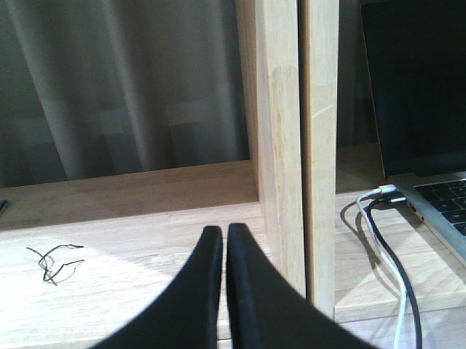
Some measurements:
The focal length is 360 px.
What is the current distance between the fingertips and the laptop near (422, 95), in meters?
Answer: 0.424 meters in a straight line.
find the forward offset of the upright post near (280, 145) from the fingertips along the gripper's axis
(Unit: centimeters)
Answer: 11.5 centimeters in the pointing direction.
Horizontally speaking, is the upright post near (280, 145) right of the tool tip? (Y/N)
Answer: Y
